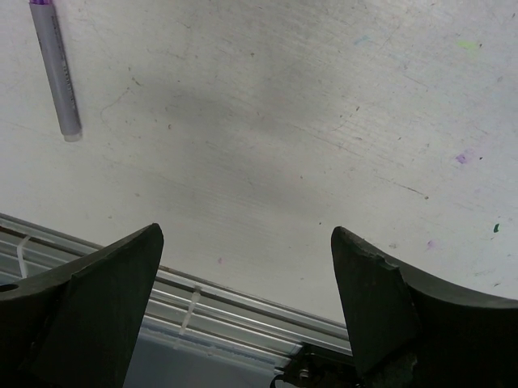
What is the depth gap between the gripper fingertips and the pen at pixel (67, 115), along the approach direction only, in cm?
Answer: 9.4
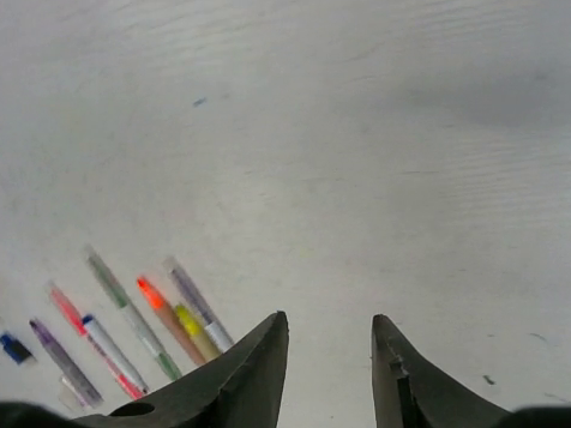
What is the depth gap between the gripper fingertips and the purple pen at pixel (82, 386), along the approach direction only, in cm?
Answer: 12.0
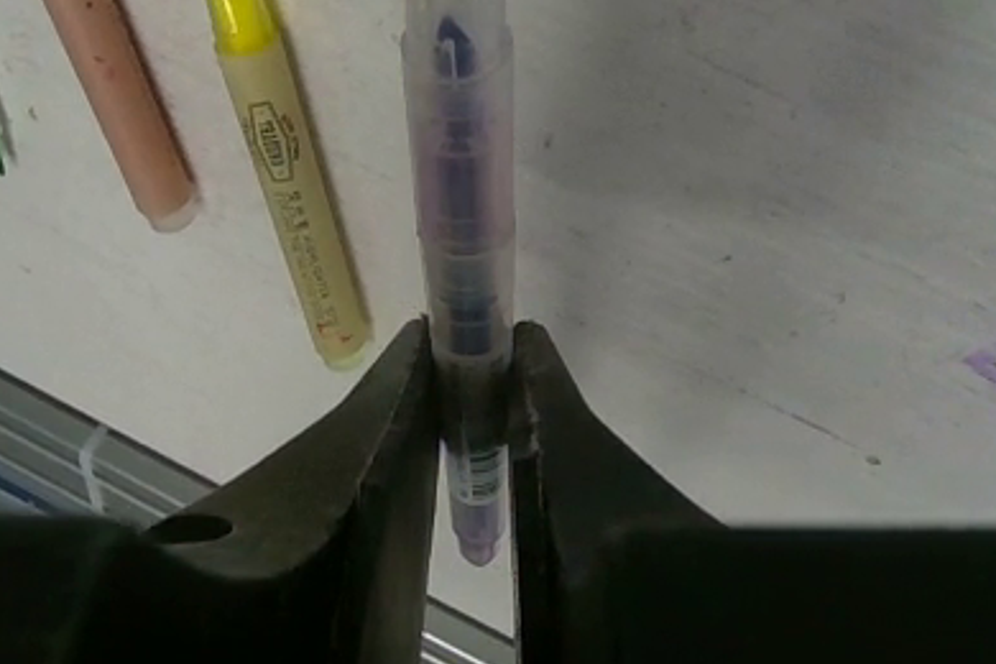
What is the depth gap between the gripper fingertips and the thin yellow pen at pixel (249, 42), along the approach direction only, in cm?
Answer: 4.5
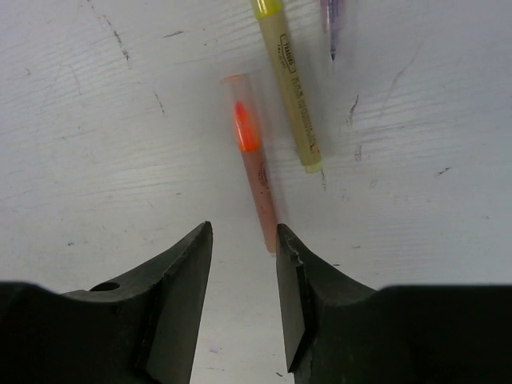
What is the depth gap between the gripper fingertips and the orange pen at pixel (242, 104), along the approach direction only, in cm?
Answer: 6.4
